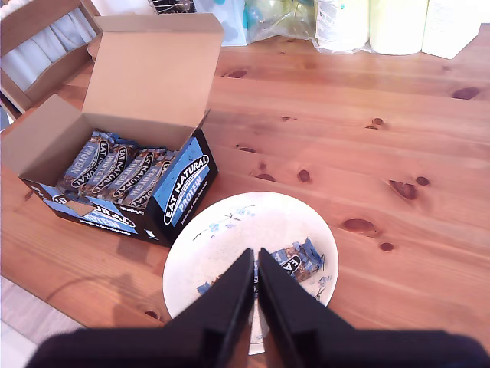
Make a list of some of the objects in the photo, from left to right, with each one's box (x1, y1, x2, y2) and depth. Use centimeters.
wooden chair: [1, 0, 101, 117], 79.6 cm
open cardboard box: [2, 14, 223, 245], 51.5 cm
blue protein bar: [57, 131, 118, 192], 53.6 cm
blue protein bar: [80, 141, 139, 199], 54.7 cm
blue protein bar: [106, 148, 166, 203], 49.3 cm
blue protein bar: [122, 151, 175, 209], 47.4 cm
white plate: [163, 192, 338, 354], 43.3 cm
blue protein bar: [197, 238, 324, 297], 37.6 cm
clear plastic bag: [243, 0, 315, 43], 74.2 cm
white paper roll: [315, 0, 369, 51], 63.2 cm
white paper roll: [370, 0, 428, 55], 59.9 cm
white carton: [422, 0, 482, 59], 56.1 cm

